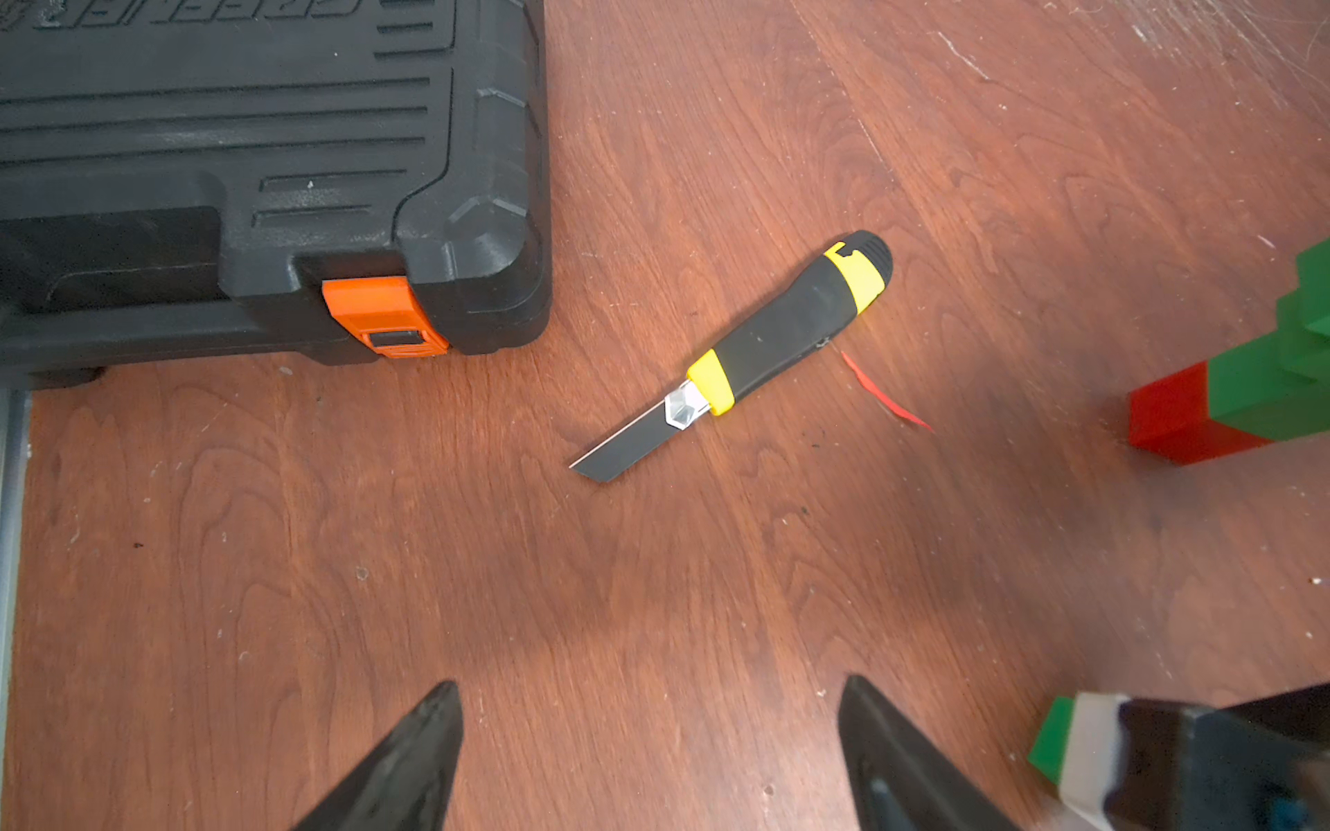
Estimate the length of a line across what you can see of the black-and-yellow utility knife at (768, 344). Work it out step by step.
True size ≈ 20.4 cm
Edges: (606, 481), (886, 246)
Size in the image = √((886 − 606)² + (481 − 246)²) = 366 px
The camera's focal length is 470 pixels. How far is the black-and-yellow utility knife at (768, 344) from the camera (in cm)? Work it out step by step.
Depth = focal length × true size / size in the image = 470 × 20.4 / 366 = 26.2 cm
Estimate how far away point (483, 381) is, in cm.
25.8
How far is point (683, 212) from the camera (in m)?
0.29
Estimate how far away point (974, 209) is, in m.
0.30
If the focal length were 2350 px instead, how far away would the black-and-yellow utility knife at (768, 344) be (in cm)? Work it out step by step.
Depth = focal length × true size / size in the image = 2350 × 20.4 / 366 = 131.0 cm
